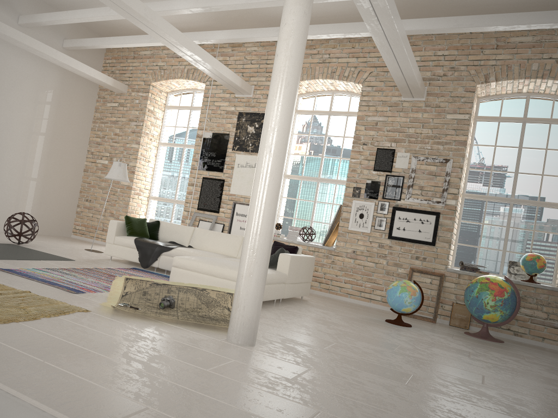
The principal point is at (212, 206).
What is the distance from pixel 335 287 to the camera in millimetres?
8267

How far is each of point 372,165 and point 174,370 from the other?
625 cm

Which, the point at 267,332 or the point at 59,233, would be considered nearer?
the point at 267,332

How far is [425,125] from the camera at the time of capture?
784 centimetres

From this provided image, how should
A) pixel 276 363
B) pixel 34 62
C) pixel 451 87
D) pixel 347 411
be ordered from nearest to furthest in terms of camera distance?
pixel 347 411
pixel 276 363
pixel 451 87
pixel 34 62

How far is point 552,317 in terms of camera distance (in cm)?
674

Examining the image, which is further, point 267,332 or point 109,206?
point 109,206

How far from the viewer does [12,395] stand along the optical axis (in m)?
2.26

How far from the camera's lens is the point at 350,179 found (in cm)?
835

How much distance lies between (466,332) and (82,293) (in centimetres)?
525

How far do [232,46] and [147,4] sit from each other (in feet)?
7.99

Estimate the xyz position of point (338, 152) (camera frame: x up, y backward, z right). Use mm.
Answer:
(1034, -9224, 2394)

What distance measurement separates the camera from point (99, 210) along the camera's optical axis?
11.1 metres

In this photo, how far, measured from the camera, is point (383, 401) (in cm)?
306

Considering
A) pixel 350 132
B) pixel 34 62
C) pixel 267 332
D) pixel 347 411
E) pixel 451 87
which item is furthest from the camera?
pixel 34 62

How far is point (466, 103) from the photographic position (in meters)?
7.59

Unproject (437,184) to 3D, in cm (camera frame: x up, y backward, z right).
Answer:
(34, -766, 355)

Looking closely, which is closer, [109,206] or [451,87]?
[451,87]

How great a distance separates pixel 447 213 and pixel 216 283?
4.08 m

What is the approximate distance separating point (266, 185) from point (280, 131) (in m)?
0.45

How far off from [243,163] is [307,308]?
3661mm

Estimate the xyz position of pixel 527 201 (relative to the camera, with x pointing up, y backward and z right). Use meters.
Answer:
(0.08, -7.59, 4.93)

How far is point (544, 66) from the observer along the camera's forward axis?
712cm
